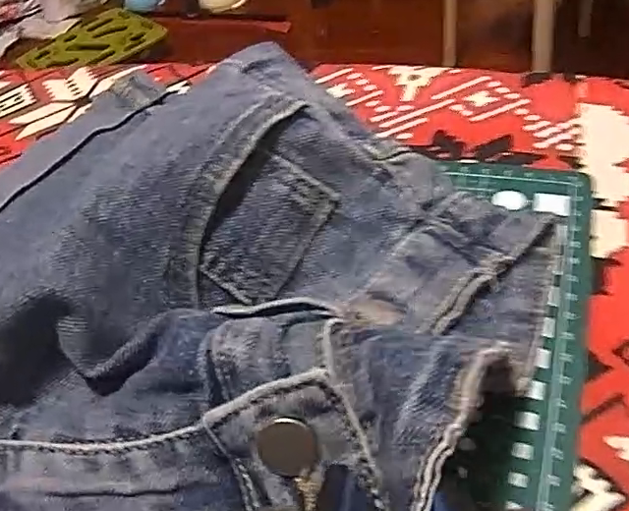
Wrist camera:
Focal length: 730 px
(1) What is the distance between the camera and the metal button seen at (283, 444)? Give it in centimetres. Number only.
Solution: 17.8
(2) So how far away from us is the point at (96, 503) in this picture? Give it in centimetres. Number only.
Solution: 21.4
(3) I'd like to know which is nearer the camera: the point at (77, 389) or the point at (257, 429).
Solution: point at (257, 429)
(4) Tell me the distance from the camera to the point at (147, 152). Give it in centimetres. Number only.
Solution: 27.0
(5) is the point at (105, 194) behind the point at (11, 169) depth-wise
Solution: no
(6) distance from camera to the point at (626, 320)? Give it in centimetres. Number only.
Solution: 25.6
